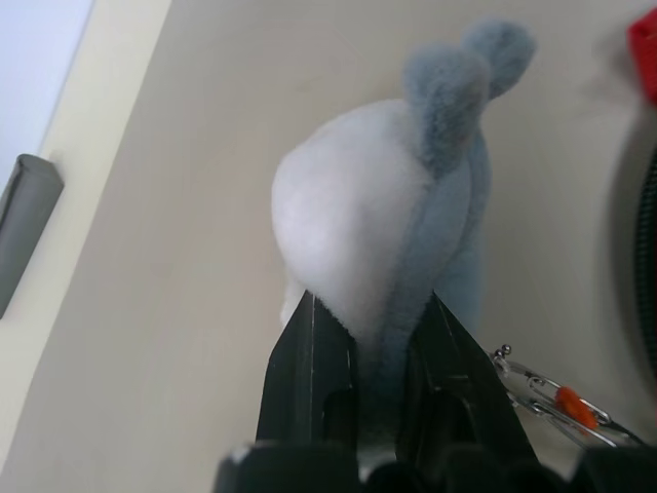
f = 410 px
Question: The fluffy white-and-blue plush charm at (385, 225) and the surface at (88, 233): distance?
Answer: 35.7 centimetres.

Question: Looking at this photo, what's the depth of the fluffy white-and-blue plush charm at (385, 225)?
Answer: 6.8 centimetres.

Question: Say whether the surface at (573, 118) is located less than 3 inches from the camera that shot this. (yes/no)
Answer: No.

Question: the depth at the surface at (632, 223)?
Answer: 10.6 centimetres.

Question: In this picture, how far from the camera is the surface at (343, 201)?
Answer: 7.2 centimetres.

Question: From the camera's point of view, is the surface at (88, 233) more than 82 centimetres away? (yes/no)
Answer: No.

